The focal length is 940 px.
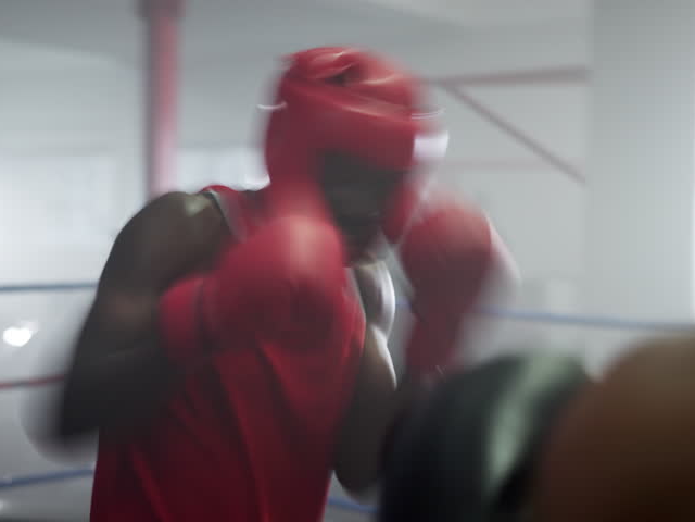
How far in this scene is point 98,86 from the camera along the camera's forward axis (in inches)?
360

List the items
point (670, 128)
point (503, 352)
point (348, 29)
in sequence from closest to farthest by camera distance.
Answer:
1. point (503, 352)
2. point (670, 128)
3. point (348, 29)

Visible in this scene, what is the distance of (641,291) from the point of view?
3837mm

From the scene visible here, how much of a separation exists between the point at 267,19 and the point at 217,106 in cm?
240

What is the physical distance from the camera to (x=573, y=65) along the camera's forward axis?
5804 millimetres

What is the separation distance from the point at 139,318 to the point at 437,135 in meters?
0.28

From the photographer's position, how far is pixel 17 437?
3.81m

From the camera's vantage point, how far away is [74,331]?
2.36ft

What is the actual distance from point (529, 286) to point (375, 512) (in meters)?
5.36

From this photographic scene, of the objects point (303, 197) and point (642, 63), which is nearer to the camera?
point (303, 197)

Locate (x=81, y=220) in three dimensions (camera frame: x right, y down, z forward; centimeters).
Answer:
(-279, -43, 975)

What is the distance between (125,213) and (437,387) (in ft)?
29.1

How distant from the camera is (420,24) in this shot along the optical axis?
6002 mm

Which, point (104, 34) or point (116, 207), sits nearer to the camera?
point (104, 34)

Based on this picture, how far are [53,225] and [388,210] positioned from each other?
980 cm

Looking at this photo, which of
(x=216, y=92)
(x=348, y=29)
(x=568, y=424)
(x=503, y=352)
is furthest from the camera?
(x=216, y=92)

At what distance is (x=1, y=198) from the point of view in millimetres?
10639

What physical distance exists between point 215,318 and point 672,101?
3.33 metres

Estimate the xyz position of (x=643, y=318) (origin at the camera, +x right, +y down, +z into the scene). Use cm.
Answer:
(117, 23, 381)

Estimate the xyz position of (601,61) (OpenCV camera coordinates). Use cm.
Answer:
(100, -79, 378)

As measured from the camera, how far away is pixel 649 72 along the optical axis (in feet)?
12.0

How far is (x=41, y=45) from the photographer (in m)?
6.50

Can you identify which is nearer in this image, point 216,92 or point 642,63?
point 642,63
